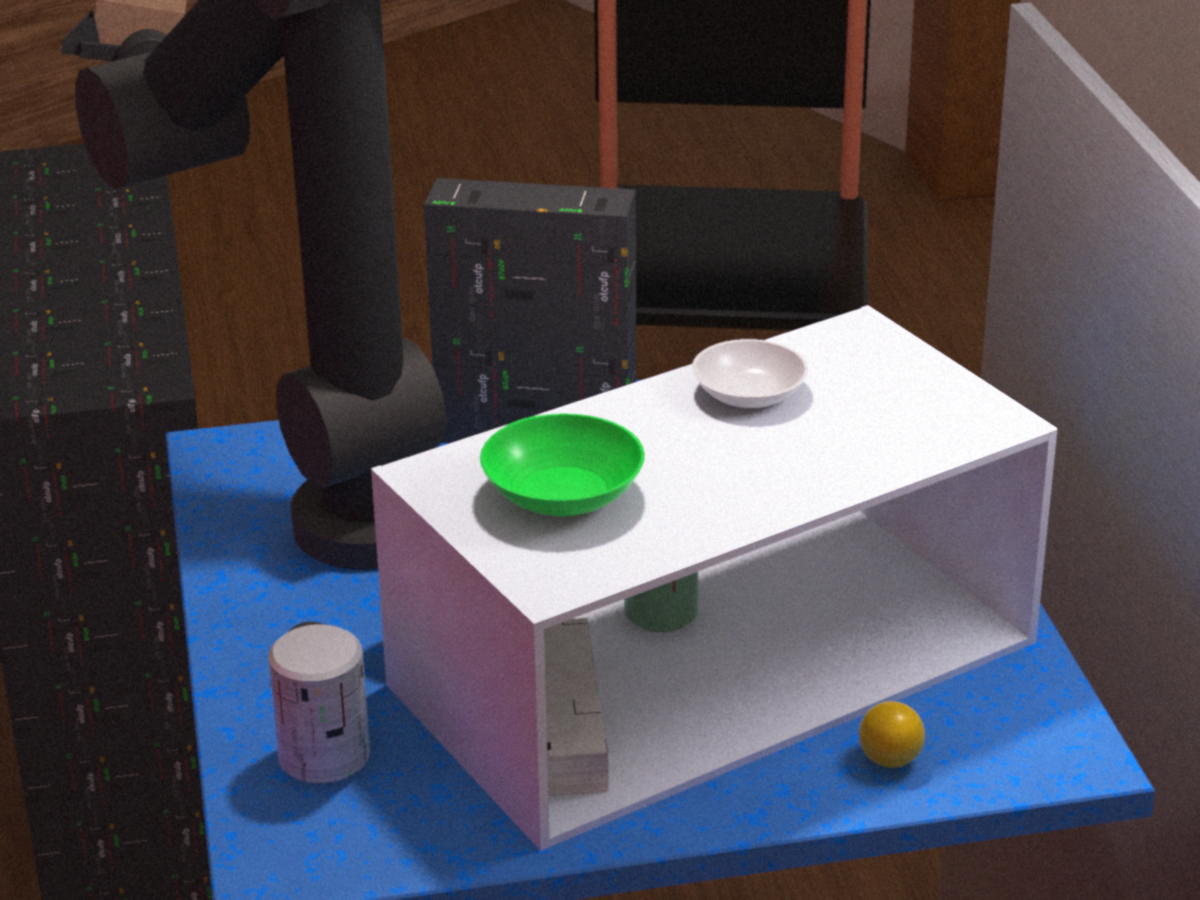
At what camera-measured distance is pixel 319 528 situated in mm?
2251

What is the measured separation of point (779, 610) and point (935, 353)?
0.262 meters

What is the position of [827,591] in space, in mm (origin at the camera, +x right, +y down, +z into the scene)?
(201, 125, 2204)

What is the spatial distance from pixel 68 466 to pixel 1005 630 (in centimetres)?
119.6

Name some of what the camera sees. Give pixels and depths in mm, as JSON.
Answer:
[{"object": "bowl", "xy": [750, 372], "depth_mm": 2111}, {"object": "box", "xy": [528, 297], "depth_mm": 2340}]

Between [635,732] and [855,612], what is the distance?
256 millimetres

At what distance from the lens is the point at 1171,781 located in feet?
7.333

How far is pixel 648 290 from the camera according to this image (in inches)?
144.33

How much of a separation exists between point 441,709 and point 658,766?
0.182 meters

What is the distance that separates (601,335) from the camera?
92.48 inches

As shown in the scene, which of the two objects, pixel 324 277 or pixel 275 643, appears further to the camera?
pixel 324 277

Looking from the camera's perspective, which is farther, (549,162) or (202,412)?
(549,162)

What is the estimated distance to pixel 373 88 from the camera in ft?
6.748

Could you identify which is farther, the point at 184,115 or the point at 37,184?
the point at 37,184

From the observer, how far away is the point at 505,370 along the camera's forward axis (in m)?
2.386

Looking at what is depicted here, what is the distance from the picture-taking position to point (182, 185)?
16.566 ft

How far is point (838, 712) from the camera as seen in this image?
2.056m

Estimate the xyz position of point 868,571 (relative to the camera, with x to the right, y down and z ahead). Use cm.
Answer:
(24.0, 10.9, 223.0)
